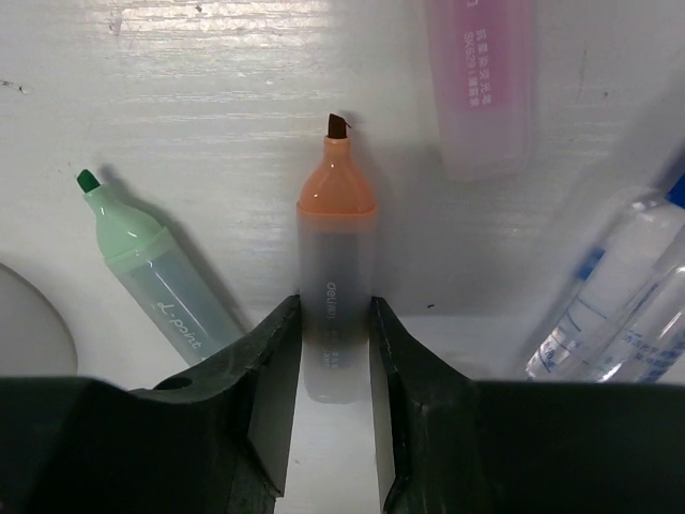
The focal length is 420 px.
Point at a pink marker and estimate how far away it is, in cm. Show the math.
Position in the image: (478, 38)
Edges: (435, 89), (530, 89)
Apparent size = 530 - 435 = 95 px
Physical size ~ 2.6 cm
Depth = focal length * physical size / apparent size = 420 * 2.6 / 95 = 11.5 cm
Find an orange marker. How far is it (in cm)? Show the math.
Position in the image: (336, 206)
Edges: (300, 258), (373, 258)
Apparent size = 373 - 300 = 73 px
Physical size ~ 2.2 cm
Depth = focal length * physical size / apparent size = 420 * 2.2 / 73 = 12.7 cm
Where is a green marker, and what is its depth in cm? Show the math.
Position in the image: (139, 248)
Edges: (123, 284), (176, 242)
Apparent size = sqrt((176 - 123)**2 + (284 - 242)**2) = 68 px
Physical size ~ 2.1 cm
Depth = focal length * physical size / apparent size = 420 * 2.1 / 68 = 13.0 cm
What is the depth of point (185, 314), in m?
0.144
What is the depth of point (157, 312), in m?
0.141
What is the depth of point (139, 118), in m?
0.123
